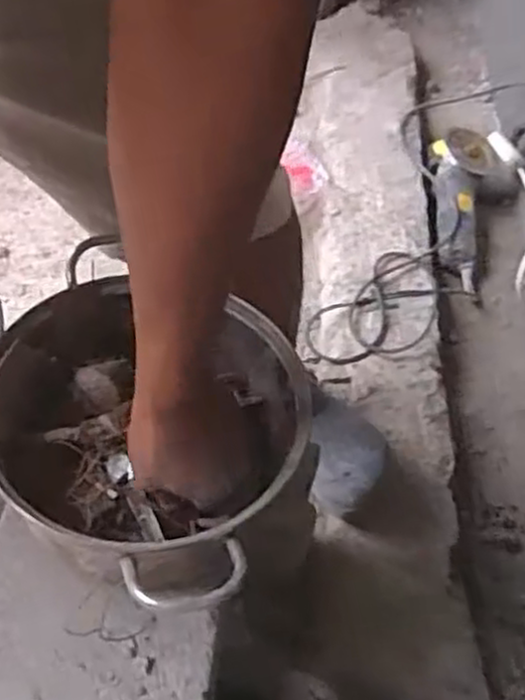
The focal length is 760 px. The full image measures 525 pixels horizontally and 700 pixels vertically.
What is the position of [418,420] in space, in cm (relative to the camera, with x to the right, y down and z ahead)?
(20.2, 9.5, 102.2)

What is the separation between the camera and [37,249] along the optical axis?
120.4 cm

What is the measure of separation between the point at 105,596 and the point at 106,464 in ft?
0.326

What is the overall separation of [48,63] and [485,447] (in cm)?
80.0

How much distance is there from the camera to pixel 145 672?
0.530 meters

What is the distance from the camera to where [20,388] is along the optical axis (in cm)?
55.7

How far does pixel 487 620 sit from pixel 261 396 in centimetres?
46.7

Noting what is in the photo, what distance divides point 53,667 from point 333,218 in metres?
0.882

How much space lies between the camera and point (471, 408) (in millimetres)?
1130

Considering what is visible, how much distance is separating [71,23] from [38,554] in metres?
0.380

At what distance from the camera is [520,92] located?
4.857ft

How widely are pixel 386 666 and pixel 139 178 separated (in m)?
0.656

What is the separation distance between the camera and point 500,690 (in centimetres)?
83.5

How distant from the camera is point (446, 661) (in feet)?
2.745

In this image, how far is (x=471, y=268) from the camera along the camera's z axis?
126.6 cm

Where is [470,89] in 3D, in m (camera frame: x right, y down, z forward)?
(0.421, -0.529, 1.651)

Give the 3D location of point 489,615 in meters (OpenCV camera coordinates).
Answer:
(0.263, 0.311, 0.898)

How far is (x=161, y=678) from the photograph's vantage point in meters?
0.529
